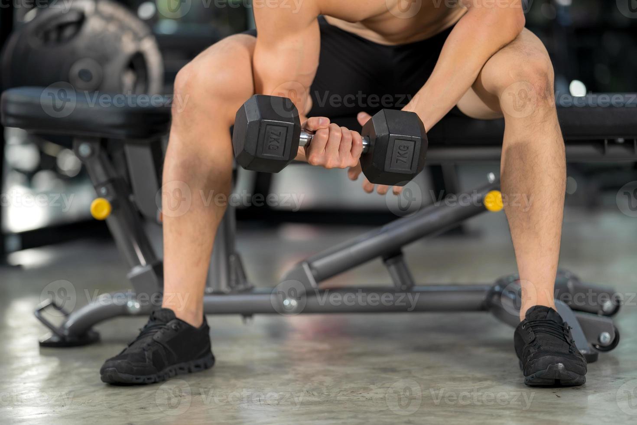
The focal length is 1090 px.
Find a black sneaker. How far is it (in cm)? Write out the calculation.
Location: (162, 351)
Edges: (100, 373), (209, 334)
Span in pixels = √((209 - 100)² + (373 - 334)²) = 116 px
Real span ≈ 18.0 cm
Depth = focal length × real span / span in pixels = 1090 × 18.0 / 116 = 169.1 cm
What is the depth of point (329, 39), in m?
1.892
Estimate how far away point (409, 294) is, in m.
1.963
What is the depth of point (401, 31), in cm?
180.3
